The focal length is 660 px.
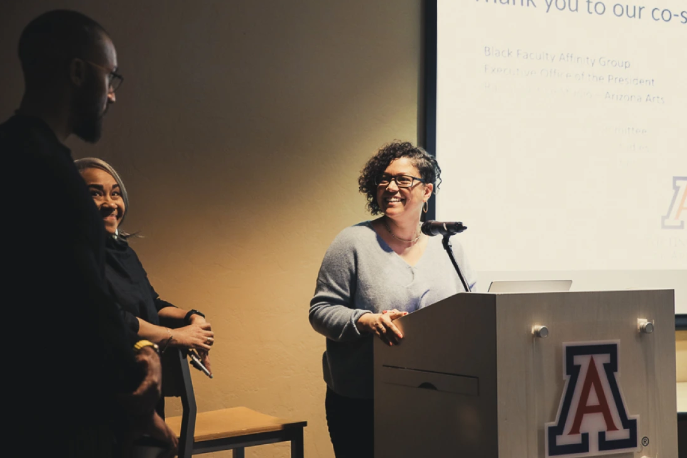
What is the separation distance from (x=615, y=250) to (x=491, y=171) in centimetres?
76

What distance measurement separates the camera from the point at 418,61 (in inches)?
123

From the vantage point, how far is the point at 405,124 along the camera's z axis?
312cm

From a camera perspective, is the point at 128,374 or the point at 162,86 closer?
the point at 128,374

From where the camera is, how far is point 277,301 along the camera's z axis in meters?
2.92

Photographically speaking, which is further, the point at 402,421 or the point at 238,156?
the point at 238,156

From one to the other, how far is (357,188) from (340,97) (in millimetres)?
425

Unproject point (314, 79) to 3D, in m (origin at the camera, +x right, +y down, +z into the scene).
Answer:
(-0.13, -0.68, 3.00)

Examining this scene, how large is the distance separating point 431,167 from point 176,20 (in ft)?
4.20

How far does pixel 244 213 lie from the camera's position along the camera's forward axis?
2.89 m

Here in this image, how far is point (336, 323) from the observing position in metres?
2.10

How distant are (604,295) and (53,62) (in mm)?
1363

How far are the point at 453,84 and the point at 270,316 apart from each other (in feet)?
4.49

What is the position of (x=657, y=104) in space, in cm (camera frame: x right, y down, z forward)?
(160, -63, 337)

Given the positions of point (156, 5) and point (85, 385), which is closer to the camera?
point (85, 385)

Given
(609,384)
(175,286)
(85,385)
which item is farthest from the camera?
(175,286)

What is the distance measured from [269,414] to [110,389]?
187cm

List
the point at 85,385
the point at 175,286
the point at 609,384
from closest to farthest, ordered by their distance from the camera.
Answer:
the point at 85,385 → the point at 609,384 → the point at 175,286

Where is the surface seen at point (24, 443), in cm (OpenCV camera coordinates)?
(-51, 34, 105)

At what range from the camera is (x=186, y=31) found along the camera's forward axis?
282 cm

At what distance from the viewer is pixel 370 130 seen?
3079mm

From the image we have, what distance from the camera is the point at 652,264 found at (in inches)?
131

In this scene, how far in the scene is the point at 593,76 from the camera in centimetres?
328
